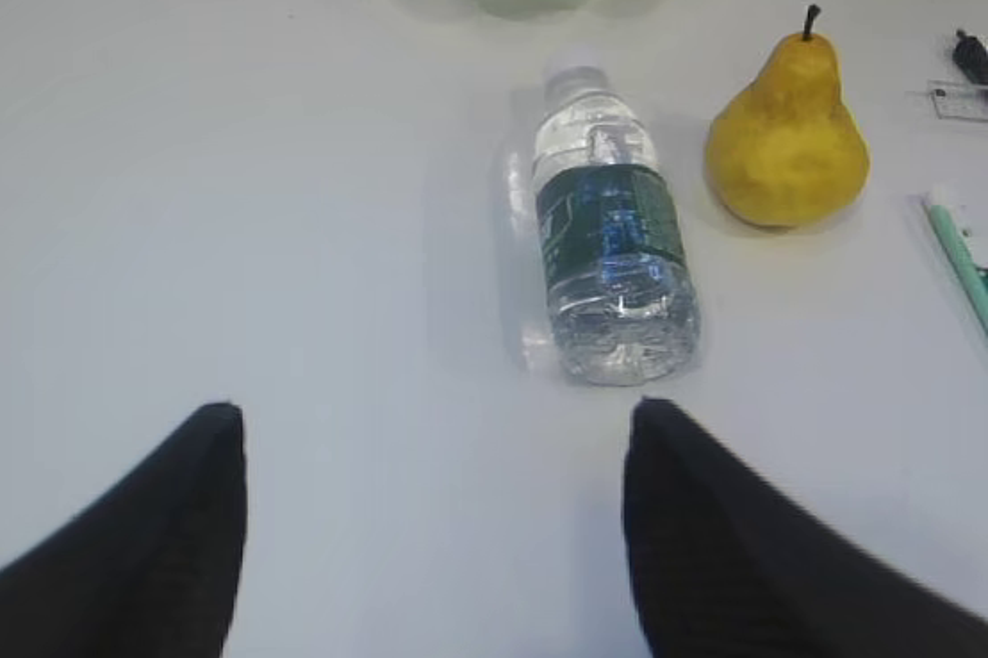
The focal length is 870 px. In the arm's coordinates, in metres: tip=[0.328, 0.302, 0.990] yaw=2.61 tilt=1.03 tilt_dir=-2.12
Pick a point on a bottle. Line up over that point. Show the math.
Bottle: pixel (612, 245)
Going straight down, the gripper lands: below the image
Error right in the image ≈ 0.081 m
Error up in the image ≈ 0.168 m
Image right, in the arm's axes = (cos(yaw), sin(yaw)) = (cos(2.61), sin(2.61)) = (-0.862, 0.507)
Image up, in the arm's axes = (-sin(yaw), cos(yaw)) = (-0.507, -0.862)
Move = error right × image right + error up × image up = 0.081 × (-0.862, 0.507) + 0.168 × (-0.507, -0.862) = (-0.155, -0.104) m
New position = tip + move = (0.328, 0.302) + (-0.155, -0.104) = (0.173, 0.198) m
Distance to move = √((-0.155)² + (-0.104)²) = 0.187 m
Lined up before the move (within 0.02 m)? 0.187 ≥ 0.02, so no
